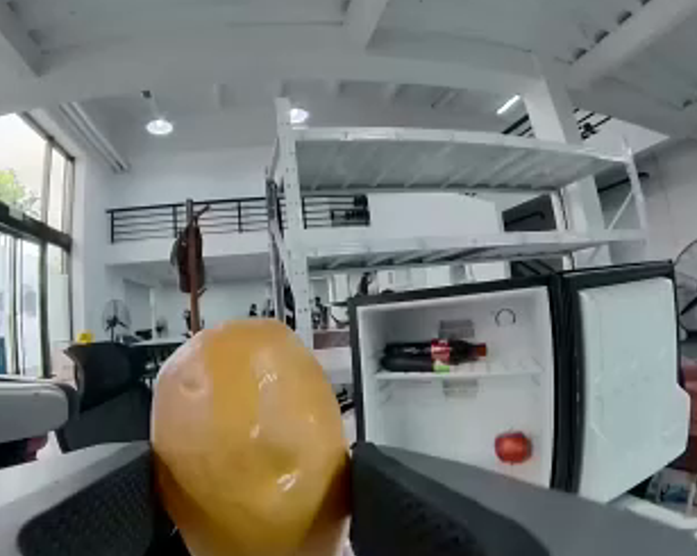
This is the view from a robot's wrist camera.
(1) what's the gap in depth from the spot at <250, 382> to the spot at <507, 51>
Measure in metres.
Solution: About 2.10 meters.
